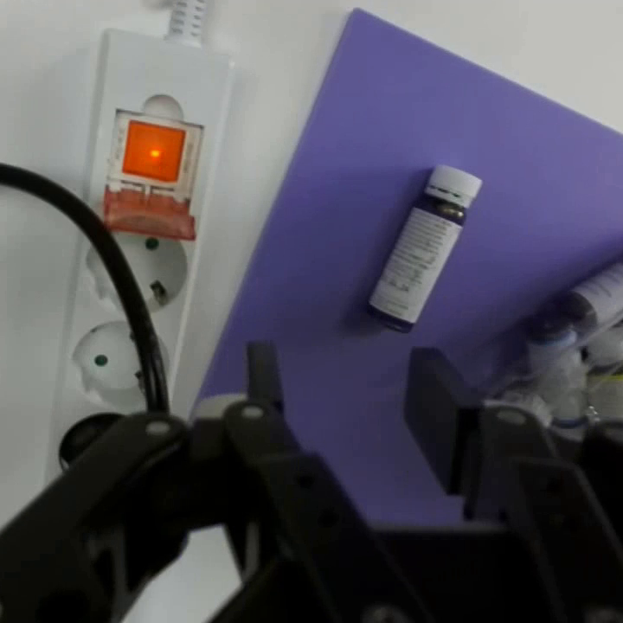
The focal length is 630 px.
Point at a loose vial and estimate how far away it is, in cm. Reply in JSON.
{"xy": [420, 260], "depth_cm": 29.2}
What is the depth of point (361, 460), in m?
0.355
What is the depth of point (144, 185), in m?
0.236
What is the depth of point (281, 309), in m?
0.312
